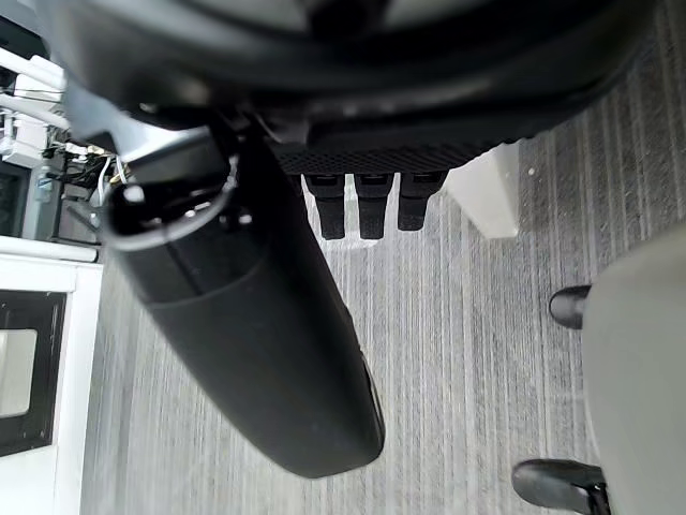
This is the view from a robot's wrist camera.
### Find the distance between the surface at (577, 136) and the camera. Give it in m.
0.529

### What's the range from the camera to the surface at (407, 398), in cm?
64.6

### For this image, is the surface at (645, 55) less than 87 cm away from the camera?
Yep.

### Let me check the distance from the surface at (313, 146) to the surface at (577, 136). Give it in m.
0.632

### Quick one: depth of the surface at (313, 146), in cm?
6.2

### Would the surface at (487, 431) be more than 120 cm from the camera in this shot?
Nope.

